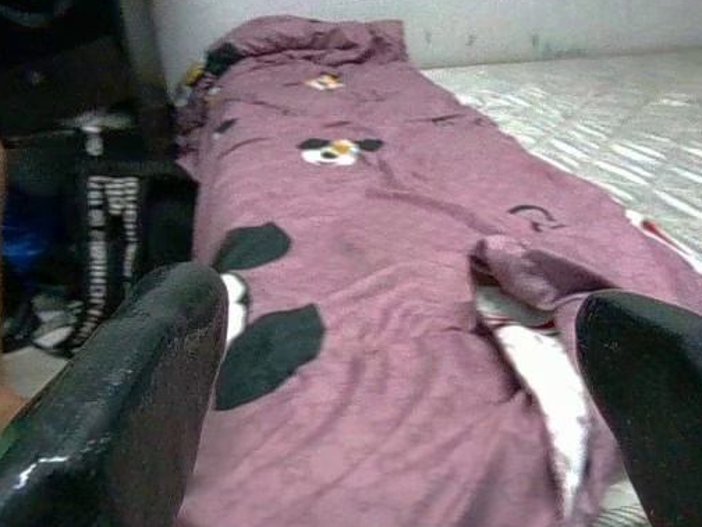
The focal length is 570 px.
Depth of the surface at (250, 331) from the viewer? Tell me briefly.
The estimated depth of the surface at (250, 331) from the camera is 45.0 cm.
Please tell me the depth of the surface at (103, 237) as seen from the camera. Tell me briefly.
Along the camera's viewing axis, the surface at (103, 237) is 106.7 cm out.
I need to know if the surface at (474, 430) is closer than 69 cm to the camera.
Yep.
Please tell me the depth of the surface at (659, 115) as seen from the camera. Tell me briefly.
Relative to the camera, the surface at (659, 115) sits at a depth of 101.0 cm.
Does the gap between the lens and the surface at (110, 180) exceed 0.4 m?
Yep.
